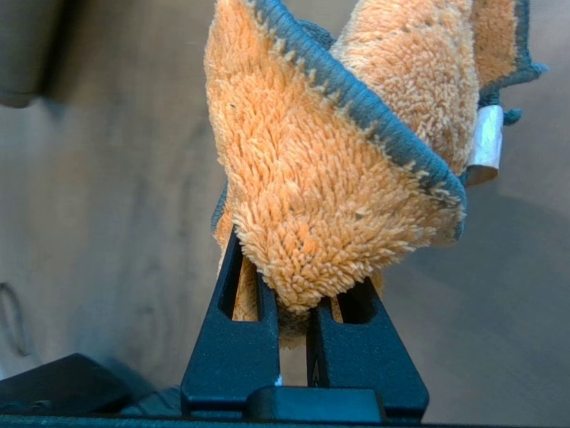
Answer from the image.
What's the depth of point column 539, row 345 in this frame in mm? Use a full sentence. -> The photo places point column 539, row 345 at a depth of 225 mm.
Does point column 50, row 63 fall at a range of less than 300 mm from the camera? -> No.
Camera distance of point column 141, row 88 in mm? Use a full sentence. -> Measured from the camera, point column 141, row 88 is 415 mm away.
Range to point column 444, row 290 in mm? Use a full sentence. -> The distance between the camera and point column 444, row 290 comes out to 254 mm.
Give an estimate of the distance between point column 537, row 329 and point column 539, row 345. (in mm) Use a full sentence. -> Taking depth into account, point column 537, row 329 and point column 539, row 345 are 9 mm apart.
how far is point column 444, row 290 from point column 148, row 39 in real life
(in mm) Use a full sentence. -> Point column 148, row 39 and point column 444, row 290 sit about 359 mm from each other.
